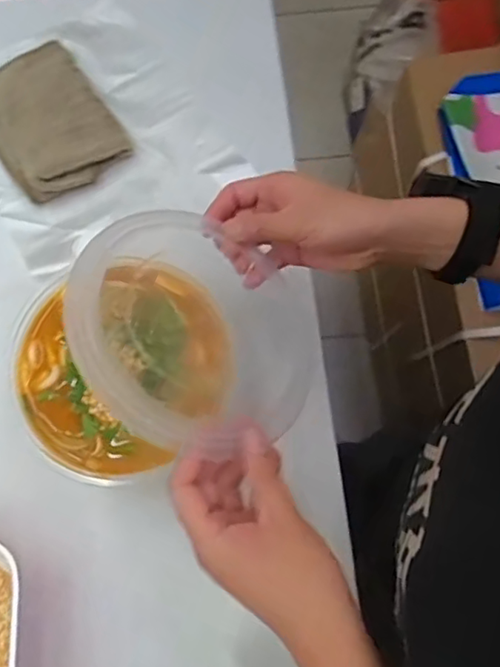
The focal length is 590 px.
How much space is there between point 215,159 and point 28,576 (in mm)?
413

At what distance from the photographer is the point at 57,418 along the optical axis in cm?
41.6

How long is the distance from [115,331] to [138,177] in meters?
0.202

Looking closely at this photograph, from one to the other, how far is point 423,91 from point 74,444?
0.930 m

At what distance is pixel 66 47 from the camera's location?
0.605m

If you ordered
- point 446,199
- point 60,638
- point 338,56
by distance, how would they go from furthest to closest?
point 338,56
point 60,638
point 446,199

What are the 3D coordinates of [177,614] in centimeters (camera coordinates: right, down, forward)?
(-6.3, 23.6, 51.4)

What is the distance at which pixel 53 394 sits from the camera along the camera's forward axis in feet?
1.384

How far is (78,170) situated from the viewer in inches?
21.39

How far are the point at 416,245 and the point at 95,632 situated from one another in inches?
15.52

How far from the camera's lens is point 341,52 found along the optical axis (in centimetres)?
184.6

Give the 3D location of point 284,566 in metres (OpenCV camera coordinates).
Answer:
(0.016, 0.118, 0.314)

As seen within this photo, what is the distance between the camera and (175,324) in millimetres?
436

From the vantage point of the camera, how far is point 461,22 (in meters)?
1.328

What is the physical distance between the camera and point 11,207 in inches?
21.78

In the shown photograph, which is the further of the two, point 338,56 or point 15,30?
point 338,56

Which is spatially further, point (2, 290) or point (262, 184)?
point (2, 290)

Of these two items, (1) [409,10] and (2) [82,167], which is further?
(1) [409,10]

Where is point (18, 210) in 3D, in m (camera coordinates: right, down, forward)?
(-0.228, -0.121, 0.553)

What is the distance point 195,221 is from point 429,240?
16.2 centimetres

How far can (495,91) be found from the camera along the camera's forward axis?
1019 mm

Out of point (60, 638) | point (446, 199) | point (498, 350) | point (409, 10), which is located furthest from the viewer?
point (409, 10)

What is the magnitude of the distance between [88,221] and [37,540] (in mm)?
290
